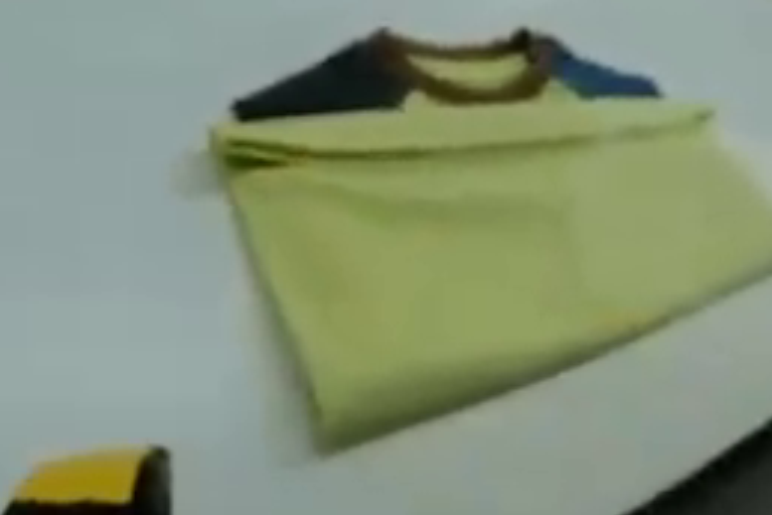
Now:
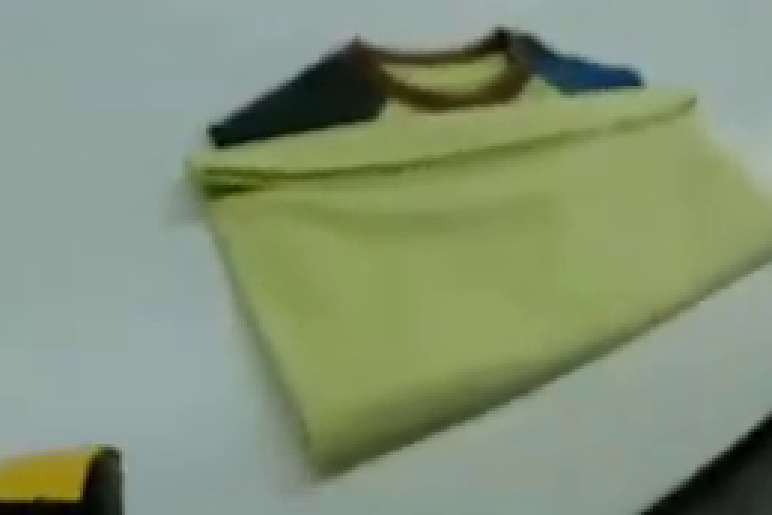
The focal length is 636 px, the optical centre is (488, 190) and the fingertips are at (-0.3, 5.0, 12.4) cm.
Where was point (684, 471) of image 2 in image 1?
[682, 471]
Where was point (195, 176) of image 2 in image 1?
[218, 148]
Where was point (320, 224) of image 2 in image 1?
[340, 205]
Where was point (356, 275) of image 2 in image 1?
[375, 257]
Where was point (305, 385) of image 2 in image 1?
[318, 361]
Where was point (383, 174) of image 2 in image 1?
[404, 160]
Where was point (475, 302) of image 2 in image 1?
[489, 291]
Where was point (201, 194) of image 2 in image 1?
[223, 167]
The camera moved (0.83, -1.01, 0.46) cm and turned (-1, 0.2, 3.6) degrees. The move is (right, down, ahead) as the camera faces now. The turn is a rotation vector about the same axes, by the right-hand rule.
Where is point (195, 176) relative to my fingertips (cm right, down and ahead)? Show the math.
Same point in image 1: (218, 148)
Lens distortion: large, but it has little effect on this depth
With the camera's turn undone = (218, 148) rotated by (1, -0.2, -3.6) degrees = (213, 154)
Shift in y = 154 - 176 = -22 px
Pixels from centre = 154 - 190 = -36 px
Depth = (focal length * move down - pixels from centre * move ahead) / shift = (636 * (-1.01) - (-36) * 0.46) / (-22) = (-642.36 - (-16.56)) / (-22) = -625.8 / (-22) = 28.4 cm
Right of the camera ~ -14.2 cm
Down from the camera ~ -0.7 cm
Offset = (right, down, depth) - fingertips = (-14.2, -0.7, 28.4) - (-0.3, 5.0, 12.4) = (-13.9, -5.7, 16.0) cm
Between the fingers? no
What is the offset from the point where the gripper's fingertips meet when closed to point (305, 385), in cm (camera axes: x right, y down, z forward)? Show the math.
Same point in image 1: (318, 361)
Lens distortion: too large to triangulate
Estimated depth ~ 23.6 cm
Right of the camera ~ -7.2 cm
Down from the camera ~ 7.7 cm
Offset = (right, down, depth) - fingertips = (-7.2, 7.7, 23.6) - (-0.3, 5.0, 12.4) = (-6.9, 2.7, 11.2) cm
Between the fingers? no
